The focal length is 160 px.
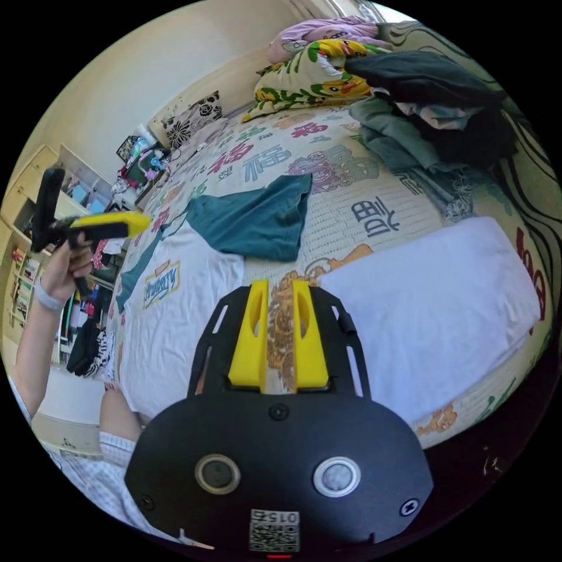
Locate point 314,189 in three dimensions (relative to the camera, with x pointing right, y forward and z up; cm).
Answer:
(6.4, 29.5, 19.1)

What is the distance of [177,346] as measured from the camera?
0.30 m

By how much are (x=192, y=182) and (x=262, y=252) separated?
68.1cm

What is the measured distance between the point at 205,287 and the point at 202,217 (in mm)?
227

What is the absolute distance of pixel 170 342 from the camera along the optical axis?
1.031 feet

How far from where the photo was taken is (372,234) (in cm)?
22.4

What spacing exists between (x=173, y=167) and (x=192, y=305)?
1.53 m

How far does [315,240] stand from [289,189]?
6.01 inches

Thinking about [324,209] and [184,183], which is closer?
[324,209]

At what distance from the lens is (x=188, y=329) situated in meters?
0.30

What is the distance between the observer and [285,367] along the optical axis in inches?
8.05

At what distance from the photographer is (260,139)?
0.53 meters

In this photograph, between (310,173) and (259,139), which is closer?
(310,173)

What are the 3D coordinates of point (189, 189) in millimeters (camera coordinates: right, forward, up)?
(-419, 599, 431)

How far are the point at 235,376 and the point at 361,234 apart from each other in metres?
0.25

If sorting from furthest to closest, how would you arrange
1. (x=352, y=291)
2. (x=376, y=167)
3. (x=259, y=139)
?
(x=259, y=139) > (x=376, y=167) > (x=352, y=291)

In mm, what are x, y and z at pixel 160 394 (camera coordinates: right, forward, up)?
(-300, 284, -268)

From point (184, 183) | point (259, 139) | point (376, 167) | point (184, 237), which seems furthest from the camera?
point (184, 183)

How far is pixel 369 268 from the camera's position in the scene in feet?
0.55

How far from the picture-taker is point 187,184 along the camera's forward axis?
0.66 metres

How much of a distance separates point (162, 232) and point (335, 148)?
0.68 m

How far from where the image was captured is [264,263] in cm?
27.8

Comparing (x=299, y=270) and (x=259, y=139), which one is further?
(x=259, y=139)
